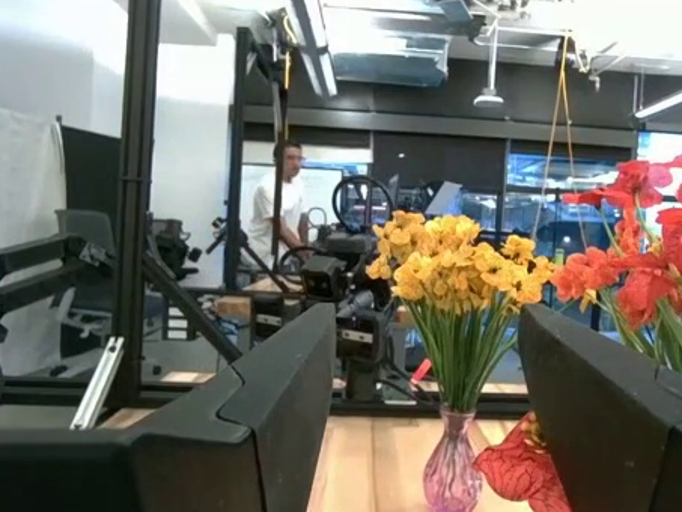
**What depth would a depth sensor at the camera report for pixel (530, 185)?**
4.77 m.

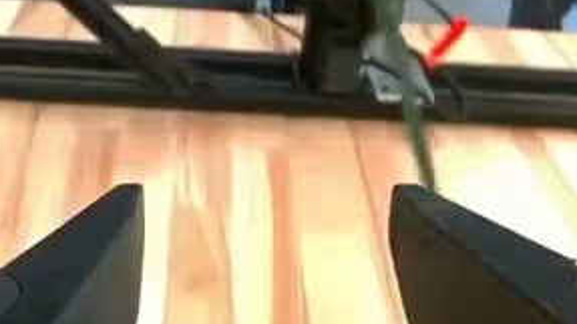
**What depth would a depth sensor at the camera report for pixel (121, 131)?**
0.51 m.

